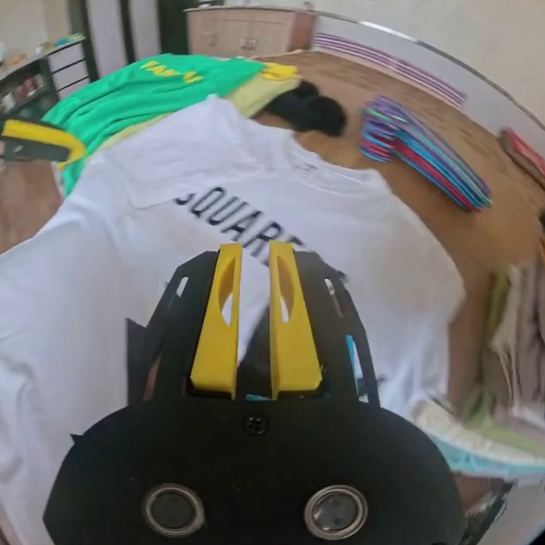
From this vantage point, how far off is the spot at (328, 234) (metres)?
0.445

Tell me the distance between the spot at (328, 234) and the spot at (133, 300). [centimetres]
37.5

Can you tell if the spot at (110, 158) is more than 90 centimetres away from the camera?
No

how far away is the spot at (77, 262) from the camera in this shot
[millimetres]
310

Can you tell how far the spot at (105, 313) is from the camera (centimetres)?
28.9

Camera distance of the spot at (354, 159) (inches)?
24.7

